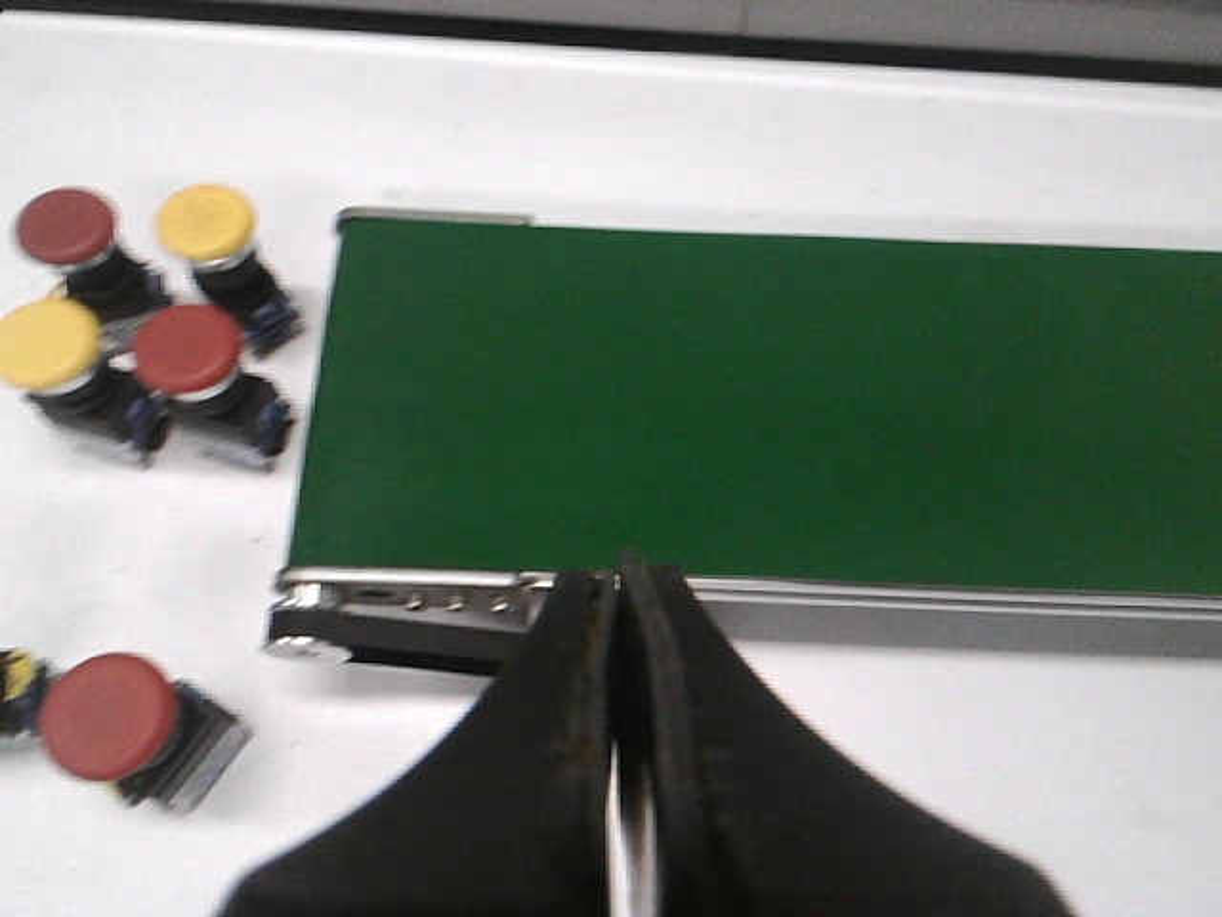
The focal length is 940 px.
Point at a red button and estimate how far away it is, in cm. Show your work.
Location: (107, 717)
Opposite edges: (82, 663), (136, 770)
Size in the image = sqrt((136 - 82)^2 + (770 - 663)^2) = 120 px
True size: about 3.8 cm
Distance from the camera = focal length * true size / size in the image = 940 * 3.8 / 120 = 29.8 cm
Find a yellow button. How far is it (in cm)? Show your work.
Location: (205, 220)
Opposite edges: (159, 222), (254, 222)
Size in the image = 254 - 159 = 95 px
True size: about 3.6 cm
Distance from the camera = focal length * true size / size in the image = 940 * 3.6 / 95 = 35.6 cm
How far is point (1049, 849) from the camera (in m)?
0.35
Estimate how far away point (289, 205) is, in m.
0.47
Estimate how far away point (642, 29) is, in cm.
53.1
